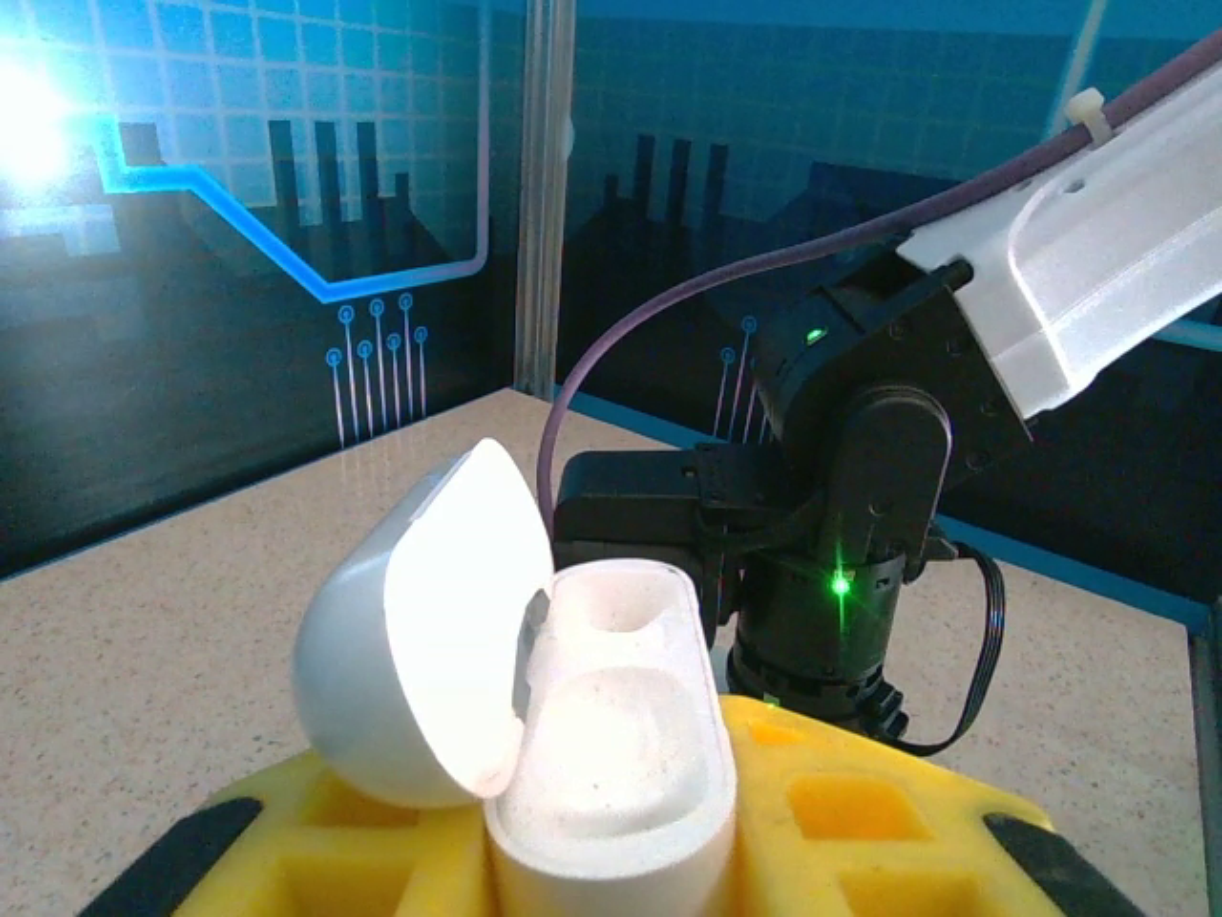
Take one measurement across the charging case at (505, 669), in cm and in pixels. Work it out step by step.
True size ≈ 4.0 cm
Edges: (359, 547), (729, 855)
Size in the image = sqrt((729 - 359)^2 + (855 - 547)^2) = 481 px
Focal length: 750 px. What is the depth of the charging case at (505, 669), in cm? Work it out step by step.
Depth = focal length * true size / size in the image = 750 * 4.0 / 481 = 6.2 cm
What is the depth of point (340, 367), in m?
0.727
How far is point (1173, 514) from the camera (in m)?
0.612
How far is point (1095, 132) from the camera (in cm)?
20.6
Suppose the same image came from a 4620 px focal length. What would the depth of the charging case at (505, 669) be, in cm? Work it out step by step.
Depth = focal length * true size / size in the image = 4620 * 4.0 / 481 = 38.4 cm
